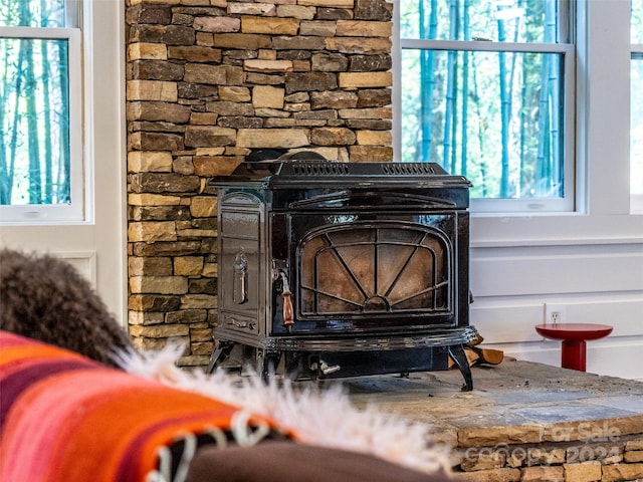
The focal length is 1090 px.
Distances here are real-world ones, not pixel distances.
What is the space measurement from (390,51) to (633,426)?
5.50 feet

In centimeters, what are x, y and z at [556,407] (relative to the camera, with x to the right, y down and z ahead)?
(71, 51, 330)

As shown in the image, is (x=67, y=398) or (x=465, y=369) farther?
(x=465, y=369)

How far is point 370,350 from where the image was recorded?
3361 mm

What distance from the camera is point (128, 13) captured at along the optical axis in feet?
12.3

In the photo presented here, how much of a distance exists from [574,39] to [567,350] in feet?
4.31

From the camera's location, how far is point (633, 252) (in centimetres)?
460

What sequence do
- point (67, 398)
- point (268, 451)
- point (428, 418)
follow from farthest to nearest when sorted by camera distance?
point (428, 418) → point (67, 398) → point (268, 451)

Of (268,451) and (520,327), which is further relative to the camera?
(520,327)

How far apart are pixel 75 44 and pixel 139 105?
0.36m

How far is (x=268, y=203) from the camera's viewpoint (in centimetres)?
325

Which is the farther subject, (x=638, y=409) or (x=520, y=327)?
(x=520, y=327)

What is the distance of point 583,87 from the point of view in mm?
4527

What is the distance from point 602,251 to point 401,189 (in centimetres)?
148

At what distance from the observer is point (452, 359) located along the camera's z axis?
368cm

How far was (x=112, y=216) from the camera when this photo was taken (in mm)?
3805

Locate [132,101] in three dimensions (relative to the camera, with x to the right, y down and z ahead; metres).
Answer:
(-0.65, -0.48, 3.74)

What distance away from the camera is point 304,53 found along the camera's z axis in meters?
3.92

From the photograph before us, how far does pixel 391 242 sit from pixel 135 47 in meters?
1.12

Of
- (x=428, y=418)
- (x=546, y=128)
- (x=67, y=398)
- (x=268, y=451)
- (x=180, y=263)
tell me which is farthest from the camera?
(x=546, y=128)

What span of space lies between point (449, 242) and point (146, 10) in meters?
1.29

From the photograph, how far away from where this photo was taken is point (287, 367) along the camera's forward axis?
10.7 ft

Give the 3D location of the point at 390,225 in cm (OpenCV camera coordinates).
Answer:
(21, -5, 339)
